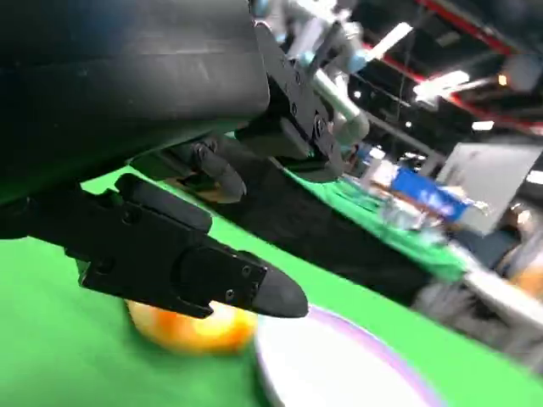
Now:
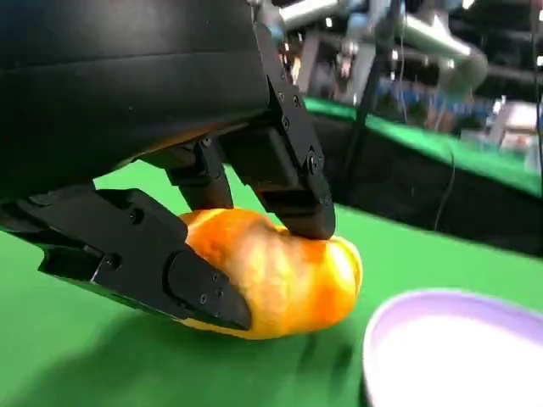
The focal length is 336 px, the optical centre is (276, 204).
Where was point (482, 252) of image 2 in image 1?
[333, 279]
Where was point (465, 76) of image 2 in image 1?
[351, 130]
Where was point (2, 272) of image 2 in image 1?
out of view
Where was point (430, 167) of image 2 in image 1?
[311, 203]
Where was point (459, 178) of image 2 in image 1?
[330, 216]
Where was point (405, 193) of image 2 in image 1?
[289, 221]
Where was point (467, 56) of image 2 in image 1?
[355, 115]
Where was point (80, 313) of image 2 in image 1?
[61, 297]
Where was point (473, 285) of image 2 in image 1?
[321, 302]
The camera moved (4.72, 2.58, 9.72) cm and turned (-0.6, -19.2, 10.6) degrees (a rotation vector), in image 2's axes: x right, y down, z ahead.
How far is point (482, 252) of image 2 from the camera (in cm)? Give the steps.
Match in image 1: (333, 279)
Lens distortion: small
With the camera's turn undone = (333, 279) rotated by (0.6, 19.2, -10.6) degrees = (475, 260)
Shift in y = 260 - 252 = 8 px, too small to triangulate
Depth by eye ~ 39.9 cm
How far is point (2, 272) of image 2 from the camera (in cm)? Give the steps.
Match in image 1: out of view, so can't triangulate
Depth by eye ~ 18.1 cm
